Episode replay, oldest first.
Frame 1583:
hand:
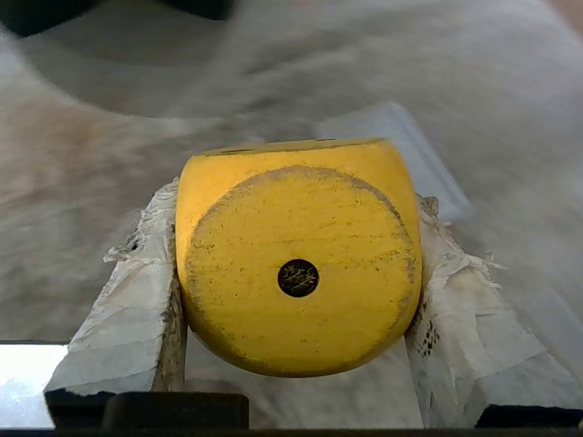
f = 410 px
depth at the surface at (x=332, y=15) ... 959 millimetres
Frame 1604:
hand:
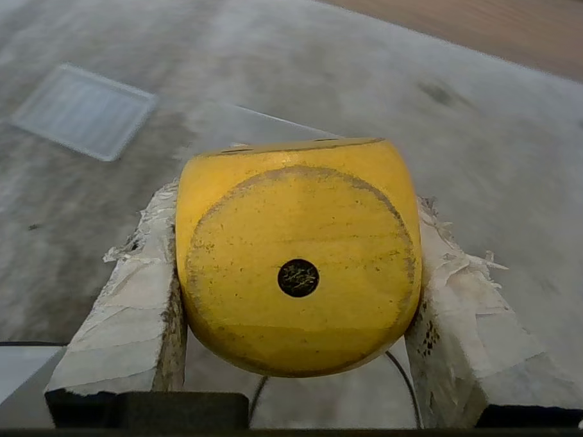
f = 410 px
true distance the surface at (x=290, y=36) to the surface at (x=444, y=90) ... 360 millimetres
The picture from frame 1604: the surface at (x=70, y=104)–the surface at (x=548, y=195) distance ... 974 millimetres
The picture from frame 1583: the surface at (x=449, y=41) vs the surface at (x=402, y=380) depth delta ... 286 millimetres
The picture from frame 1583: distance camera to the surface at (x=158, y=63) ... 898 millimetres
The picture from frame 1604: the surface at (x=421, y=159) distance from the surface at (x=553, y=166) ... 244 millimetres
